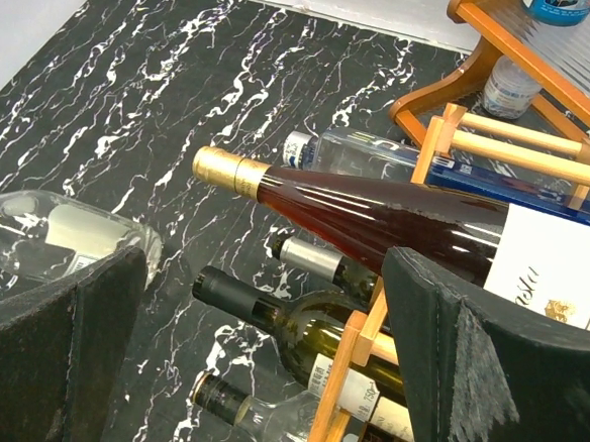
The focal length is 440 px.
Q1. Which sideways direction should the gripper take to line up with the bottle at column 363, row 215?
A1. Right

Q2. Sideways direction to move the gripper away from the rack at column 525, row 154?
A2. Left

